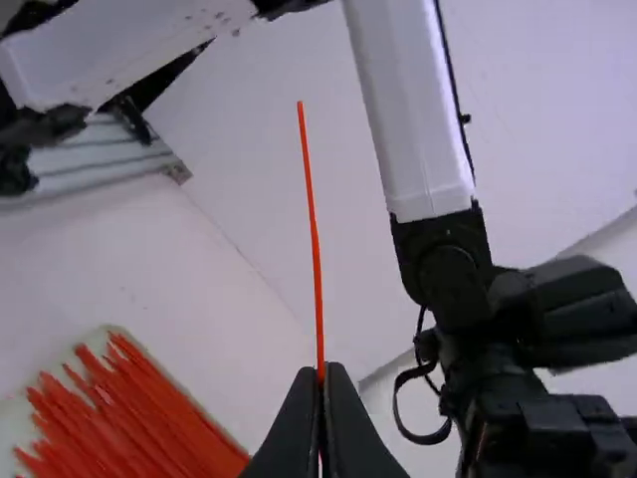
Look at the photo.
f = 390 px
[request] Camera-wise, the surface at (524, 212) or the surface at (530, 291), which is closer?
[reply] surface at (530, 291)
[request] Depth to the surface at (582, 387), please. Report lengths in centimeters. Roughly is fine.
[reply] 59
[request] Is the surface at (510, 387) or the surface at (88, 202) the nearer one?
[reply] surface at (510, 387)
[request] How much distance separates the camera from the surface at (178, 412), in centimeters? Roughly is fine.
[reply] 46
